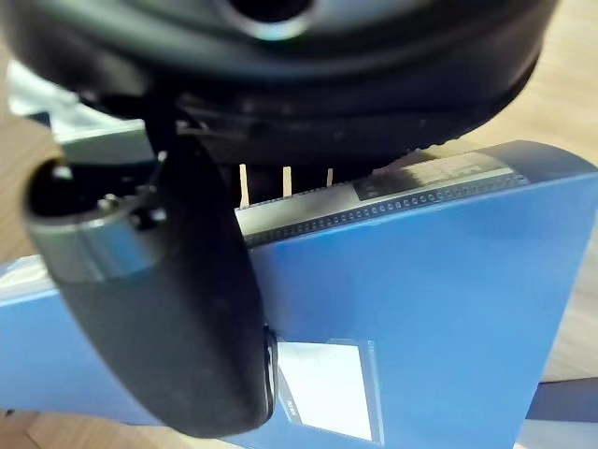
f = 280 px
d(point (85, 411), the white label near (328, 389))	4.4 inches.
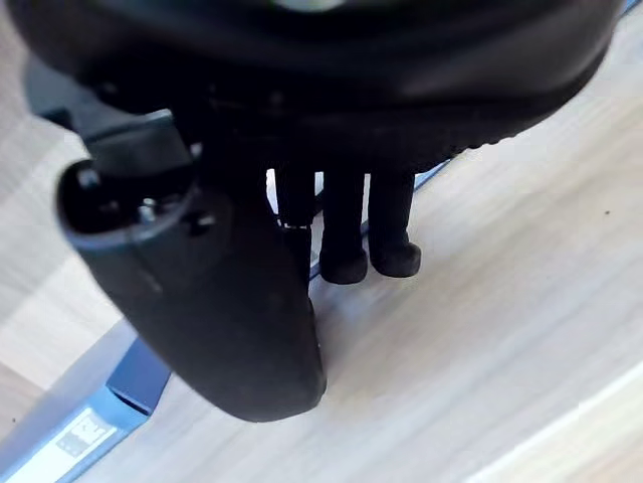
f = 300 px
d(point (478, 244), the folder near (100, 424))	9.7 inches.
